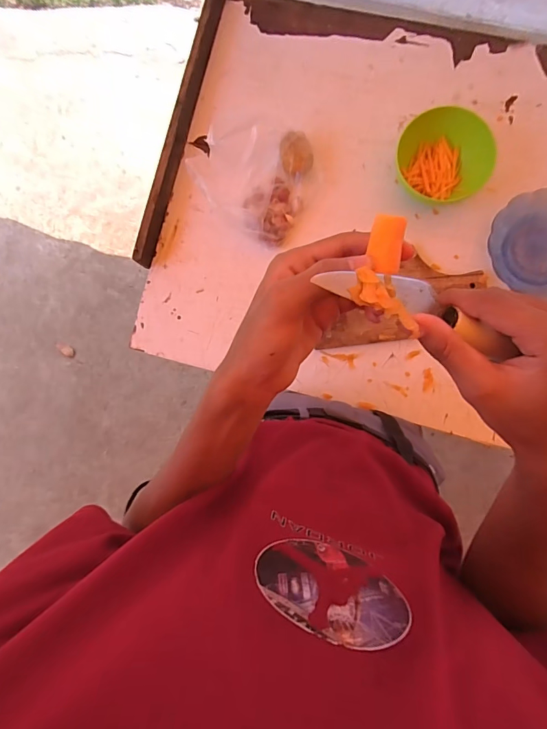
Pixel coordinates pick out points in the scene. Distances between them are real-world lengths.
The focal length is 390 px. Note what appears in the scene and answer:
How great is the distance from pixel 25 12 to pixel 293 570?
7.489 feet

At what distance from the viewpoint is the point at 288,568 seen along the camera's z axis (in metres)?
0.242

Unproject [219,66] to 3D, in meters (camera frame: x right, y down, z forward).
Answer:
(-0.101, -0.555, 0.734)

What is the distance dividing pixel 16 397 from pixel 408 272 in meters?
1.504

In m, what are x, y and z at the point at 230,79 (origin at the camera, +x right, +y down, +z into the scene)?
(-0.078, -0.521, 0.720)

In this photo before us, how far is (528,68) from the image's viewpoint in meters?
0.687

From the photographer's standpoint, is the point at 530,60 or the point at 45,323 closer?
the point at 530,60

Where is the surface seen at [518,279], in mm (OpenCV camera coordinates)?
(413, -144, 664)

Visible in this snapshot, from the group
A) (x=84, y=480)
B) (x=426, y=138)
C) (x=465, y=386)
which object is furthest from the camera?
(x=84, y=480)

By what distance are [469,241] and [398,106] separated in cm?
27.9

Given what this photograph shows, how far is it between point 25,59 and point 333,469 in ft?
6.726

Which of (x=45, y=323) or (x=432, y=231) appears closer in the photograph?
(x=432, y=231)

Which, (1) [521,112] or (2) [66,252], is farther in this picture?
(2) [66,252]

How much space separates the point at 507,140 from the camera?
68.8 centimetres

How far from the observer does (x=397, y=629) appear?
0.696 ft

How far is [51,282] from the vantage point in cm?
152.1

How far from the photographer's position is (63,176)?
60.15 inches

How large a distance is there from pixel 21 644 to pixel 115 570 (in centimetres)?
5.7

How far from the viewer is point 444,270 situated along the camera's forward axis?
2.240ft

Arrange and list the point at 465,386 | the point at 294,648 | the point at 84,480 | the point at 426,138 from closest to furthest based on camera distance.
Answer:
1. the point at 294,648
2. the point at 465,386
3. the point at 426,138
4. the point at 84,480

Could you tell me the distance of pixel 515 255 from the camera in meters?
0.675

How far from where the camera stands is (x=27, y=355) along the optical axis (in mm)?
1524

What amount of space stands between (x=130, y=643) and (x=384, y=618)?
0.436 ft
